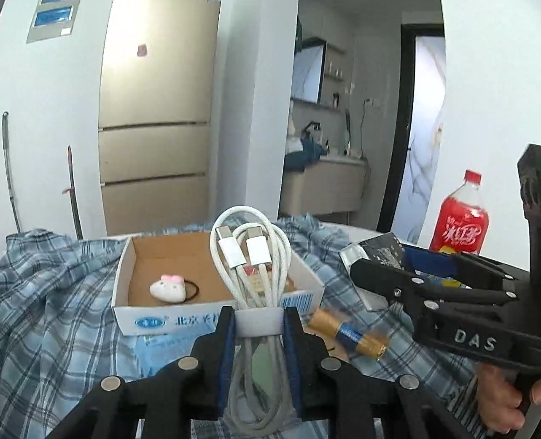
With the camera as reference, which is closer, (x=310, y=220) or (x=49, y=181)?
(x=310, y=220)

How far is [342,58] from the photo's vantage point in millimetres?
1978

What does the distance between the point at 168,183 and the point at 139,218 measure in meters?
0.214

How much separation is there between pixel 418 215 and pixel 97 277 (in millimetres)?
2090

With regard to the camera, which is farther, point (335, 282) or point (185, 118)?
point (185, 118)

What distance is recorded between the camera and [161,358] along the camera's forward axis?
0.591 feet

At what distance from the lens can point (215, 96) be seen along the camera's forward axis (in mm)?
1613

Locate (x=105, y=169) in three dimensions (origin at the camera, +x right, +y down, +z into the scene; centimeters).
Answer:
(-71.5, -23.6, 95.4)

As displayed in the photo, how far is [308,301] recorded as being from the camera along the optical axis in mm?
294

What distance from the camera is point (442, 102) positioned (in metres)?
1.504

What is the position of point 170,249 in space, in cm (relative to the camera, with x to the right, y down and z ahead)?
(-16.1, 4.6, 39.5)

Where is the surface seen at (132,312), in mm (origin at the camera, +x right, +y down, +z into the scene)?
(-136, 88, 216)

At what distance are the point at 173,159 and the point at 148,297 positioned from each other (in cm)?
95.0

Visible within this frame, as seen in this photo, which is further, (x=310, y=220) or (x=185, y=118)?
(x=185, y=118)

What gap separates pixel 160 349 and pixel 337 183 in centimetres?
174.8

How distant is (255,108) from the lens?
132.6 cm

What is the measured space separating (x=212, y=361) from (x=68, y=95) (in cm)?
172.9

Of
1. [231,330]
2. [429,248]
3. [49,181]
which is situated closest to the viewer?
[231,330]

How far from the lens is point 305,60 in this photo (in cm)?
195.7

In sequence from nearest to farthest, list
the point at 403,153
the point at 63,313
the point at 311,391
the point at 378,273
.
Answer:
the point at 311,391, the point at 378,273, the point at 63,313, the point at 403,153

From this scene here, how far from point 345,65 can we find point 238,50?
1.149m

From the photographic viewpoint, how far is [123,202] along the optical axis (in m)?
1.044

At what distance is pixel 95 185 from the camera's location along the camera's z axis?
1343 mm
